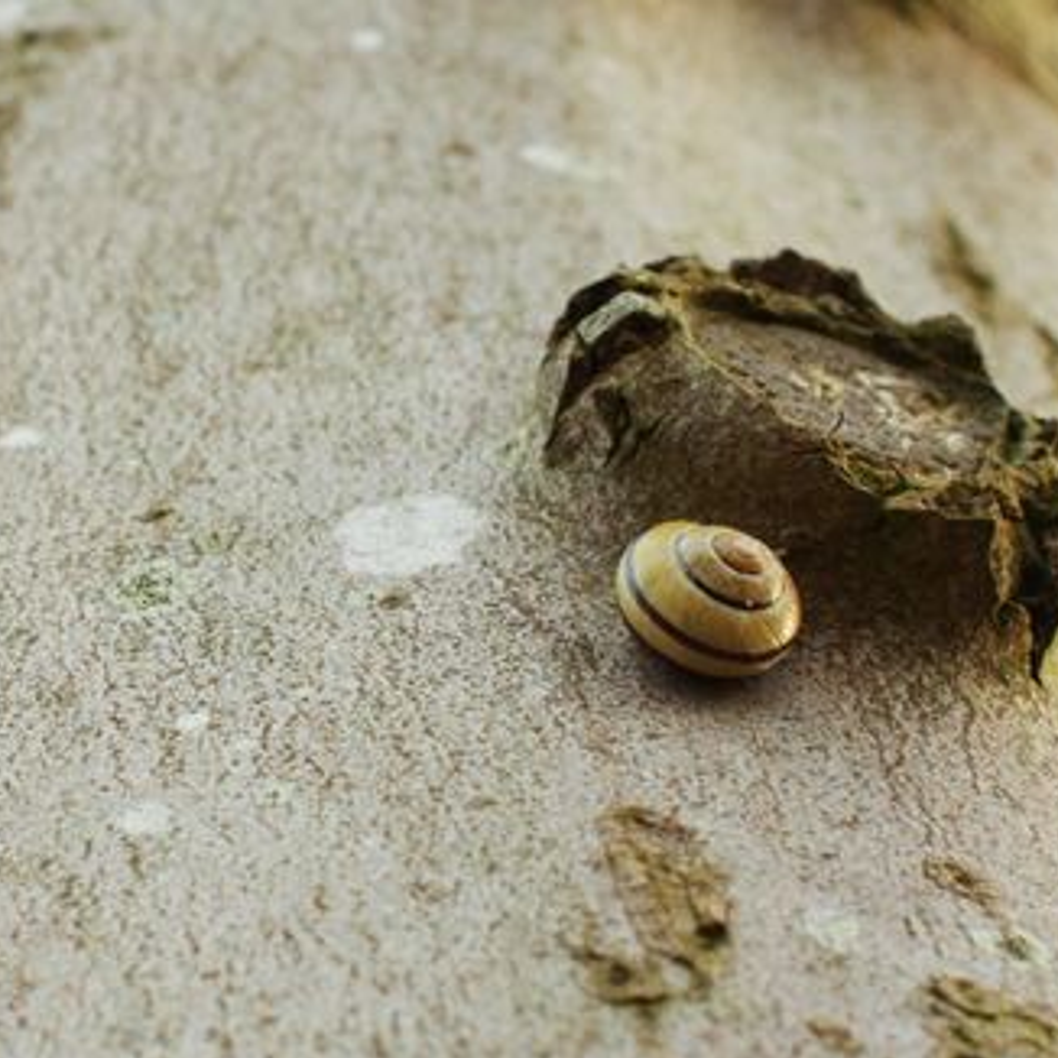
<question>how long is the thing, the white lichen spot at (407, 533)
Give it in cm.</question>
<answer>approx. 1.5 centimetres</answer>
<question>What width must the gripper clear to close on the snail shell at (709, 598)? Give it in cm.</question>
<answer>approx. 1.9 centimetres</answer>
